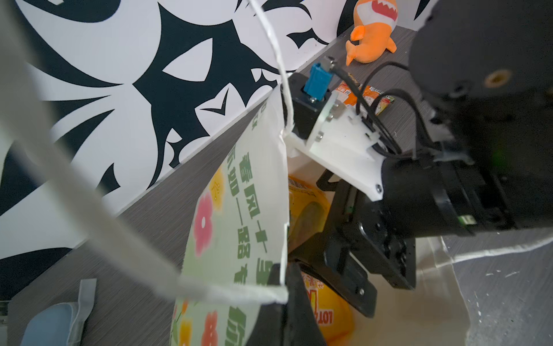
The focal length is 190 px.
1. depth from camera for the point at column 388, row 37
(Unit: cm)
49.8 centimetres from the camera.
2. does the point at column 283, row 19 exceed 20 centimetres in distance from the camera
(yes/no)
Yes
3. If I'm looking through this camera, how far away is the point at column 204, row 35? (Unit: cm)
It's 38.6 centimetres away.
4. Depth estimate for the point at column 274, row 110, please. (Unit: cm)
Looks like 12.5 centimetres.
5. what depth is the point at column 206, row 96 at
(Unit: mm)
It's 455 millimetres away.
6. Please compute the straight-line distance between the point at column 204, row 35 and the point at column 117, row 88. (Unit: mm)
Estimated: 184 millimetres.
